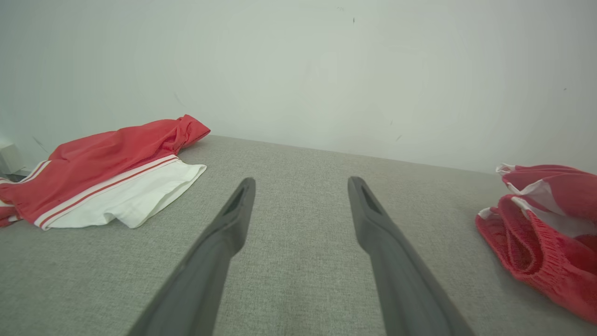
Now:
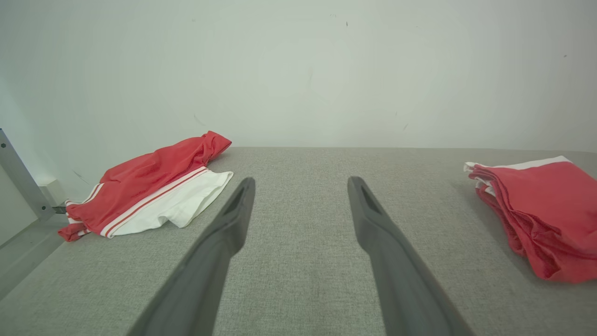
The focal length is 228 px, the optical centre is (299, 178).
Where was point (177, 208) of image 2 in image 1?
[129, 204]
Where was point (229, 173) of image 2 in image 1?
[202, 167]
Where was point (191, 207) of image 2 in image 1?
[147, 205]
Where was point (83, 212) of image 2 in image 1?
[17, 194]
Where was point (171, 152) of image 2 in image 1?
[137, 133]
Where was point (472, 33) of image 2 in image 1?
[479, 52]
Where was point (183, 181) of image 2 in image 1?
[146, 169]
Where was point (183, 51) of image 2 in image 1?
[170, 21]
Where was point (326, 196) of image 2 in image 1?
[308, 208]
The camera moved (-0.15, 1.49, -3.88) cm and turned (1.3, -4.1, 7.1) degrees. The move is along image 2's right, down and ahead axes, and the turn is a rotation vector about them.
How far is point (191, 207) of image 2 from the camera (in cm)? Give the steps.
Match in image 1: (147, 205)
Lens distortion: small
Without the rotation = (147, 205) rotated by (-1.3, 4.1, -7.1) degrees = (174, 226)
Disparity in y = 226 - 207 = 19 px
Pixels from centre = 226 - 178 = 48 px
Depth = (focal length × move down - pixels from centre × move ahead) / disparity = (228 × 1.49 - 48 × (-3.88)) / 19 = (339.72 - (-186.24)) / 19 = 525.96 / 19 = 27.7 cm
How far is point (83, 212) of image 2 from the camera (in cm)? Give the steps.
Match in image 1: (17, 194)
Lens distortion: too large to triangulate
Depth by eye ≈ 28.1 cm
